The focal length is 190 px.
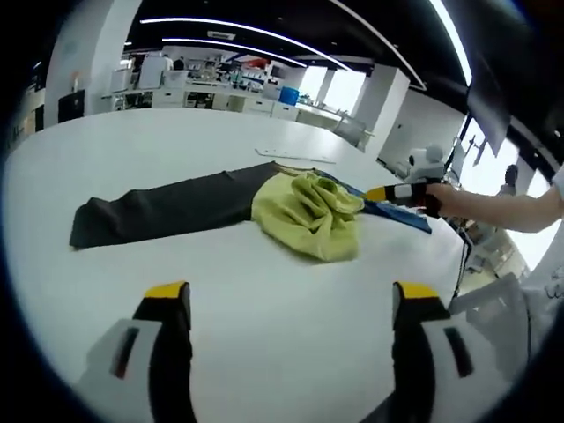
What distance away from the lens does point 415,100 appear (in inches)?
145.48

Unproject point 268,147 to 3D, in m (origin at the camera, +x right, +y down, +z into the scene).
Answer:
(-0.070, -0.187, 0.573)

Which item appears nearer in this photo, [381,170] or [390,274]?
[390,274]

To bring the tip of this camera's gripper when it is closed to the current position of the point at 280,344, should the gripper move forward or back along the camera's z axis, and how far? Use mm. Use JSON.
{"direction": "forward", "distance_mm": 25}

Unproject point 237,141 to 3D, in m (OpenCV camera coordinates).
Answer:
(-0.167, -0.204, 0.547)

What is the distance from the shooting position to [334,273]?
0.249 metres

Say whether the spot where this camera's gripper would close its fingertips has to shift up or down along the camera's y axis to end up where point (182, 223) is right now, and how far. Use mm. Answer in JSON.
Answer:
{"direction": "up", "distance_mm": 26}

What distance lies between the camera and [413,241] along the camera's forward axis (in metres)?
0.393

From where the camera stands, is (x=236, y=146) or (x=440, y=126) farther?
(x=440, y=126)

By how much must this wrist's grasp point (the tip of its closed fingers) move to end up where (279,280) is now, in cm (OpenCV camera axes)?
(-1.0, 4.2, 9.1)

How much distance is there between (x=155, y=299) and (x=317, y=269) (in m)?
0.212

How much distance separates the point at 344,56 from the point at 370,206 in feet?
19.499

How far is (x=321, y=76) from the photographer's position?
555.9 centimetres

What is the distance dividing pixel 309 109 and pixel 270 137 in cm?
259.1

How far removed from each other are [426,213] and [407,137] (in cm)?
515.5

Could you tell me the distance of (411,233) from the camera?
425mm

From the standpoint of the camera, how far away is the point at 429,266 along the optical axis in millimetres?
328

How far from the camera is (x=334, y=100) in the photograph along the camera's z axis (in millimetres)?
5295

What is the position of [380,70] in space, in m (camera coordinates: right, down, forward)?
(2.292, -3.453, 3.353)

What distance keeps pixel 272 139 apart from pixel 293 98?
2.245 m

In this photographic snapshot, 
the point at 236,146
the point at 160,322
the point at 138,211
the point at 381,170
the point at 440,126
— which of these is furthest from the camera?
the point at 440,126

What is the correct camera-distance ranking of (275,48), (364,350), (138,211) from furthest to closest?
(275,48)
(138,211)
(364,350)

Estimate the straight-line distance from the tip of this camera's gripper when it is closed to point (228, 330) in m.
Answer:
0.095

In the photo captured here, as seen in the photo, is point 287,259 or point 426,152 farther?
point 426,152

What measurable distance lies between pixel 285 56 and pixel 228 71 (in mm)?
2327

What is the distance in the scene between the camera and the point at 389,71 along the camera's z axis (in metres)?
3.162

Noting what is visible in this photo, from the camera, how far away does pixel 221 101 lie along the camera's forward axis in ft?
13.004
